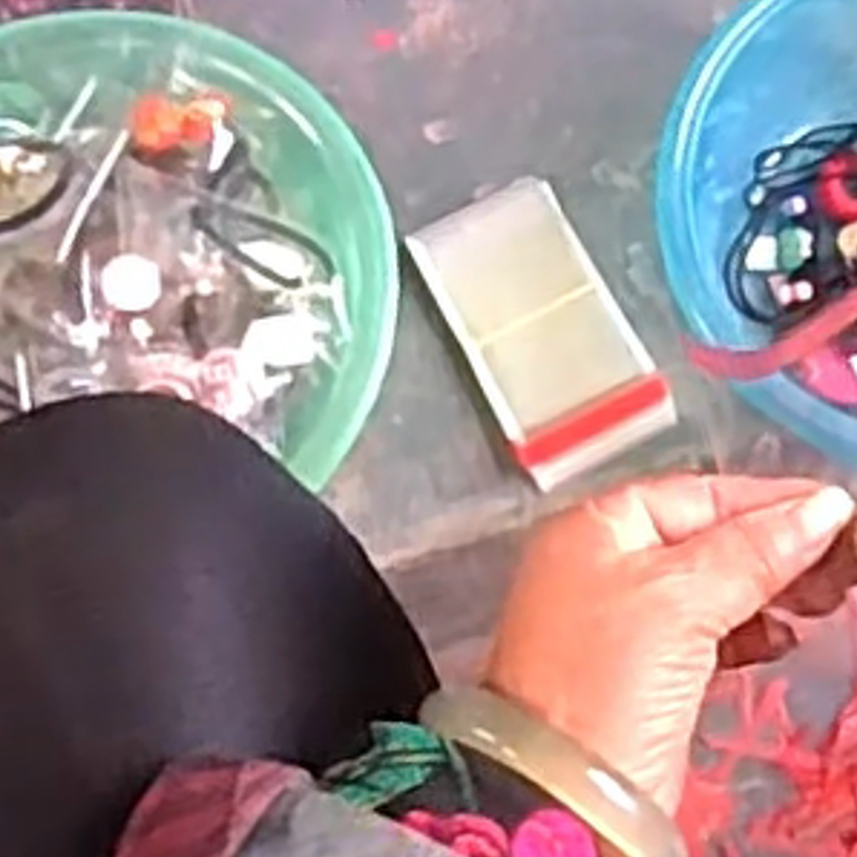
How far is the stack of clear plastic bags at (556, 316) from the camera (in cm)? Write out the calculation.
Opposite edges: (475, 201), (612, 461)
Real size: about 12.3 cm
Size in the image = sqrt((612 - 475)^2 + (461 - 201)^2) = 294 px
Focal length: about 1600 px
Depth = focal length * real size / size in the image = 1600 * 12.3 / 294 = 66.9 cm
